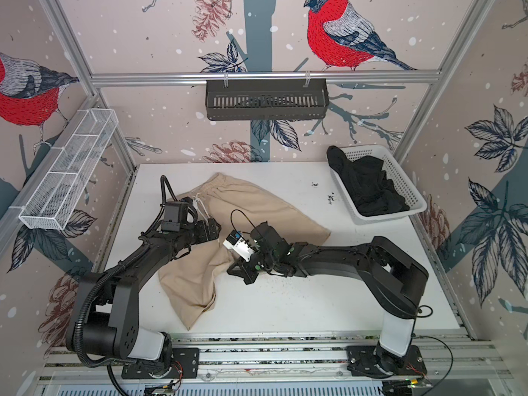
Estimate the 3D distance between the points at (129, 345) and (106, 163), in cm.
81.7
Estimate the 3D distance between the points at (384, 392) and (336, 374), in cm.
12.0
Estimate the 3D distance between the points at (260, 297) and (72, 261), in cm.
60.6
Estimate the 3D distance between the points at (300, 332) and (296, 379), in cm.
11.9
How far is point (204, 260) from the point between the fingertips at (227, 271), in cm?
11.1
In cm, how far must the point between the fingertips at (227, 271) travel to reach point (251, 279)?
11.2
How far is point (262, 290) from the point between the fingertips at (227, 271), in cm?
13.0
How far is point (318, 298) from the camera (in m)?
0.862
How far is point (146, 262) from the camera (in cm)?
54.5
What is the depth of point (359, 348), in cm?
76.0
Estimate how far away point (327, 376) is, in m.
0.732
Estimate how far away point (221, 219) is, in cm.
103.1
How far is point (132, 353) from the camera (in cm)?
52.2
